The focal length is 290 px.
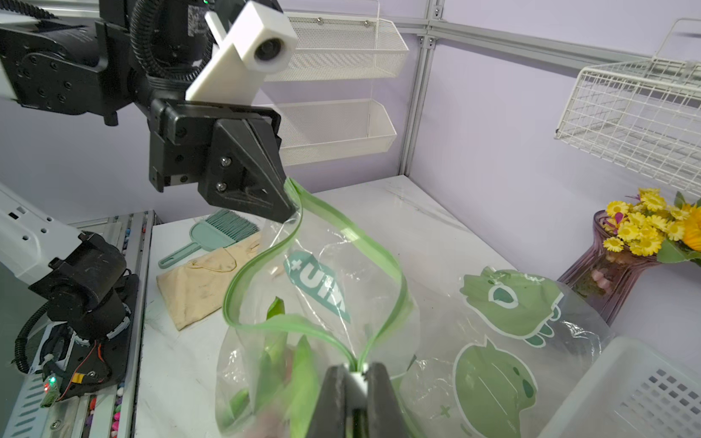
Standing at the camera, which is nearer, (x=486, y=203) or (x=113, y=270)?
(x=113, y=270)

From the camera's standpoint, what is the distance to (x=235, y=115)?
215mm

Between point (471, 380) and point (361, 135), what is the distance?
1.997 feet

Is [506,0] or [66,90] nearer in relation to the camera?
[66,90]

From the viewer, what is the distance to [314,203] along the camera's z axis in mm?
193

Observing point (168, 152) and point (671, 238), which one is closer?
point (168, 152)

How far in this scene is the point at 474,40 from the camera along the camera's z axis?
63.0cm

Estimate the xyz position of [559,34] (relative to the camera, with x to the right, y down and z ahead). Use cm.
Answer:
(36.4, -29.9, 49.2)

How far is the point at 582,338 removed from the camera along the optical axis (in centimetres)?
39.8

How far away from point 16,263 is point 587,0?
0.861m

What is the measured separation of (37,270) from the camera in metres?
0.347

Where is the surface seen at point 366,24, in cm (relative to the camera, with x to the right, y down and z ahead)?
(3.7, -42.0, 66.2)

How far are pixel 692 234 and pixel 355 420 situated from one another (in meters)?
0.469

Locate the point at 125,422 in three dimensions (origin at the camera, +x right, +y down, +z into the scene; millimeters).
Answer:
(-288, 244, 369)

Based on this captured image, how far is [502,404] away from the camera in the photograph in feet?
1.096

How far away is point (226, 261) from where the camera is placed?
1.914 feet

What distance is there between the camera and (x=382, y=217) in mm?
754

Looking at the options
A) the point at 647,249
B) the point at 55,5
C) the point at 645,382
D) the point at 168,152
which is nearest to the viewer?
the point at 168,152

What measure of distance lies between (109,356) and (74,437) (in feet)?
0.302

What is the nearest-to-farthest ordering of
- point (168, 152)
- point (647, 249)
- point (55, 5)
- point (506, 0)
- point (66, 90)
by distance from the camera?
point (168, 152)
point (66, 90)
point (647, 249)
point (55, 5)
point (506, 0)

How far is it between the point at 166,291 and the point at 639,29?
84.0 centimetres

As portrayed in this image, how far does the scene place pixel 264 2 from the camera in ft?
0.583

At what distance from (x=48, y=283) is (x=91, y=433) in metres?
0.183
